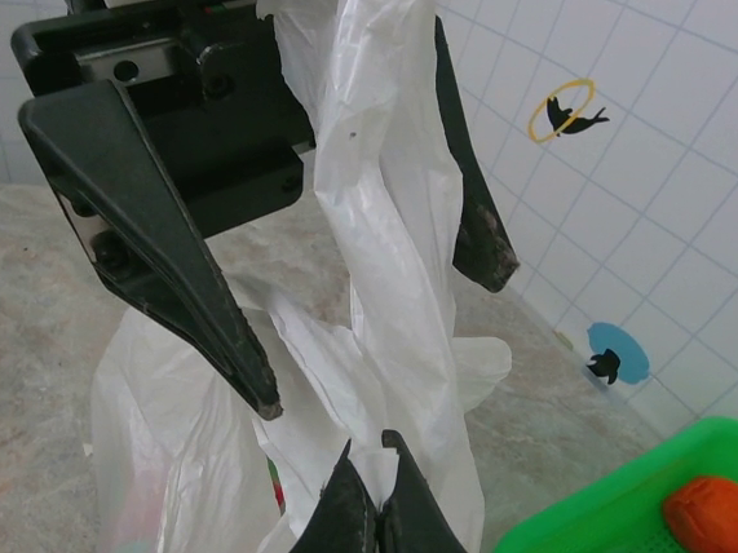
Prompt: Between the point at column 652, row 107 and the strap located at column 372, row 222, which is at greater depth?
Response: the point at column 652, row 107

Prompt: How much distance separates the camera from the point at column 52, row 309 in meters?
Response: approximately 0.514 metres

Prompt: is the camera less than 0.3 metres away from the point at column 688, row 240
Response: no

